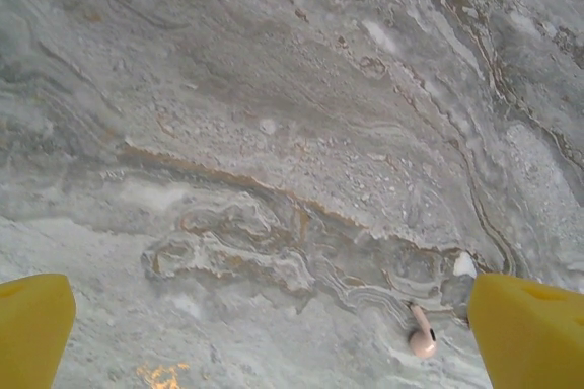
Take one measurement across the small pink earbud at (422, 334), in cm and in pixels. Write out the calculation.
Physical size ~ 3.2 cm
Opposite edges: (422, 309), (422, 358)
Apparent size = 358 - 309 = 49 px
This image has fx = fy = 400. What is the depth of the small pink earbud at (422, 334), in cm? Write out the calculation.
Depth = focal length * physical size / apparent size = 400 * 3.2 / 49 = 26.1 cm
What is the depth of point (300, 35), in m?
0.271
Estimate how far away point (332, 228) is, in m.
0.258
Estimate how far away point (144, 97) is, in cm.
23.0
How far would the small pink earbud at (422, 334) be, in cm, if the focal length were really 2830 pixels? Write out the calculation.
Depth = focal length * physical size / apparent size = 2830 * 3.2 / 49 = 184.8 cm
